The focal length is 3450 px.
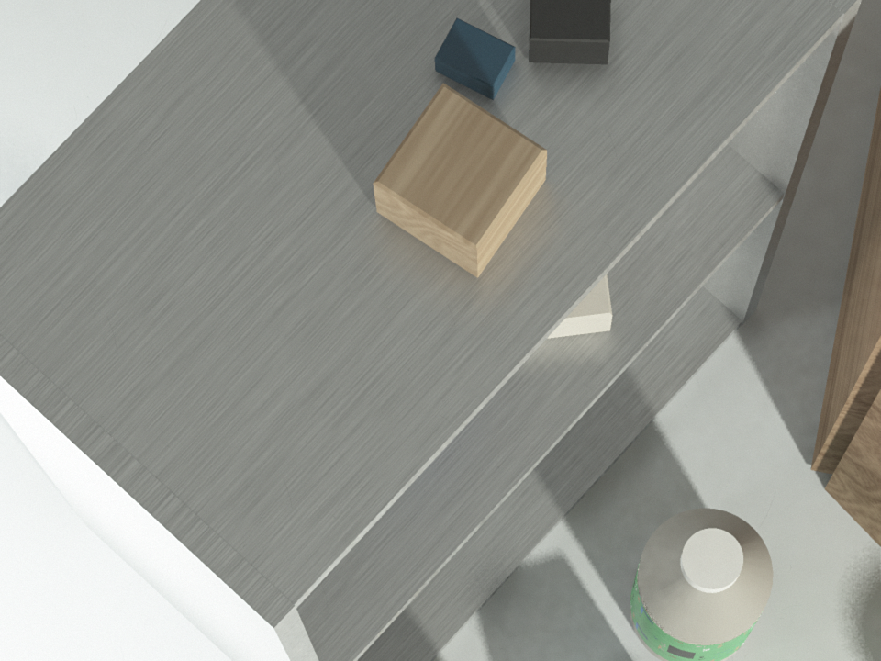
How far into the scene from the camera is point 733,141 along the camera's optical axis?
5.241 ft

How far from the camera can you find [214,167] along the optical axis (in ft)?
4.336

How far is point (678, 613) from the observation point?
1717mm

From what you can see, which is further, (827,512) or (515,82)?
(827,512)

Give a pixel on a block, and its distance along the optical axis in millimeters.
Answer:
(474, 59), 1310 millimeters

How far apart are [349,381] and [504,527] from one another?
0.562 metres

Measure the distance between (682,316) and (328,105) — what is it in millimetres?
583

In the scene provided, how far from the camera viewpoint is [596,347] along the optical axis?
158.9cm

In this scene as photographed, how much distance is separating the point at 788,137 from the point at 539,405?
173 millimetres

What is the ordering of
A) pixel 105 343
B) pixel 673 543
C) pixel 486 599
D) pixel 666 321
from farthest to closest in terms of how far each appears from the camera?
pixel 486 599, pixel 673 543, pixel 666 321, pixel 105 343

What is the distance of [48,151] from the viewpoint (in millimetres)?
1914

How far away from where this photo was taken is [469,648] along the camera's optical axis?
185.2 cm

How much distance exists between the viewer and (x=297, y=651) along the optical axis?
1.383m

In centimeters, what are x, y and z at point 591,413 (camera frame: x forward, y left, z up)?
(186.6, -8.2, -4.5)

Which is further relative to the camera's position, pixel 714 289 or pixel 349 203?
pixel 714 289

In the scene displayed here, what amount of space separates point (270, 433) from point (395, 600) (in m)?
0.283

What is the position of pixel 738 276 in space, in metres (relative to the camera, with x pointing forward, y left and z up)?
(1.802, -0.156, 0.028)

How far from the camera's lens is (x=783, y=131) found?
4.996ft
